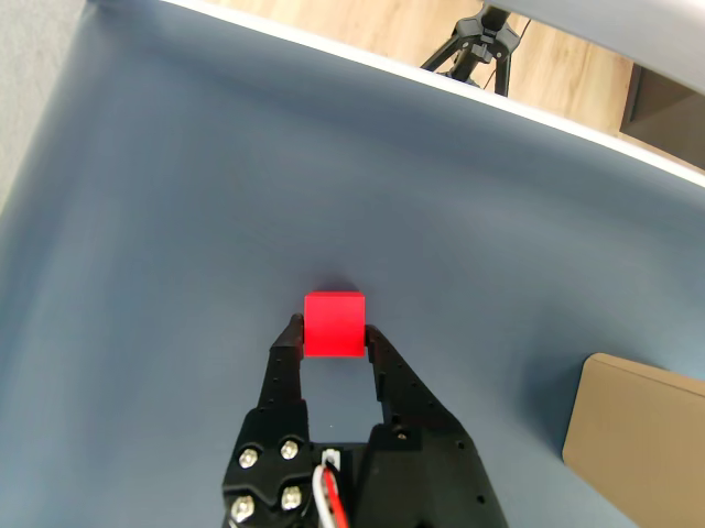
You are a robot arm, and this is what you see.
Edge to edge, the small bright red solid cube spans 3.1 cm.
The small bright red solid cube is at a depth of 14.0 cm.
